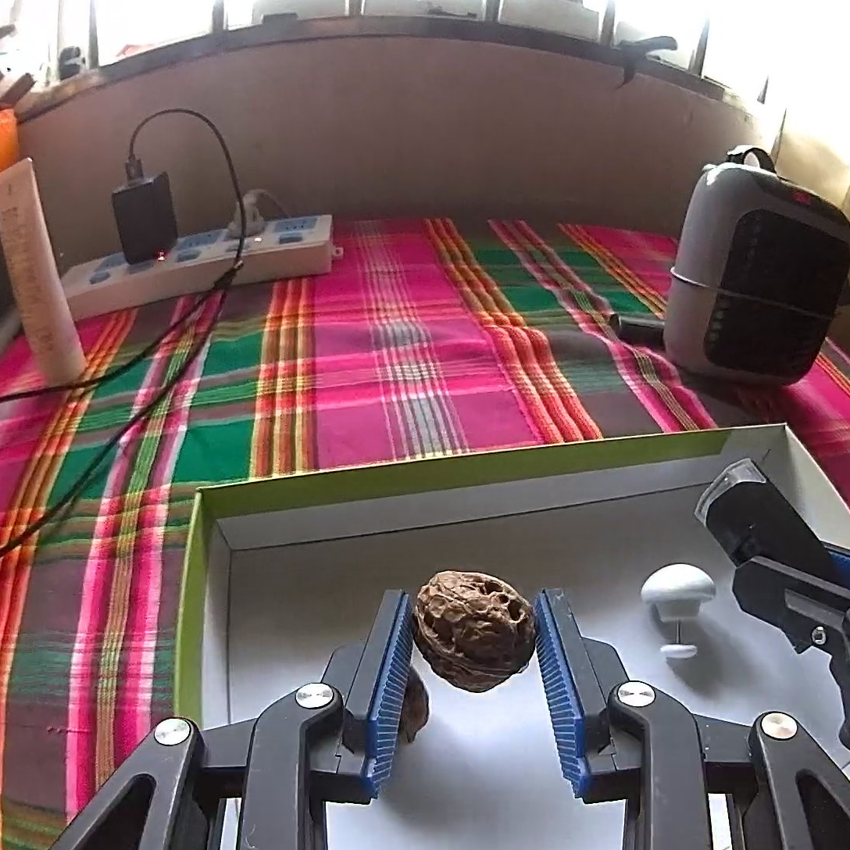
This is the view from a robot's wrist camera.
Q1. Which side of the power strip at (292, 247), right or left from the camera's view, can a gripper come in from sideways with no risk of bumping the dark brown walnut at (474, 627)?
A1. left

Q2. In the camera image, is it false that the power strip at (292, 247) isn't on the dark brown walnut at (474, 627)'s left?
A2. yes

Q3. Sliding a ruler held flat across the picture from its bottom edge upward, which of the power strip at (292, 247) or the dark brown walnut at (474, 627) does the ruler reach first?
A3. the dark brown walnut

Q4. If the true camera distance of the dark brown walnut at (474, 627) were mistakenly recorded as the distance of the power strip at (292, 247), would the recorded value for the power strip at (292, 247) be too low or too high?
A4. too low

